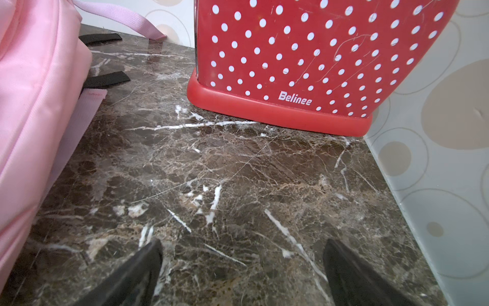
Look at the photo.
[request] Is moving up or moving down in the wrist cam view what aims the gripper at the pink backpack located at (44,56)? Return JSON.
[reply] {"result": "up"}
[request] Which way must you shift to be aligned with the pink backpack located at (44,56): left or right? Return JSON.
[reply] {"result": "left"}
[request] Teleop check — nudging the hand 5 cm forward, would it still be short of the pink backpack located at (44,56)? Return JSON.
[reply] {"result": true}
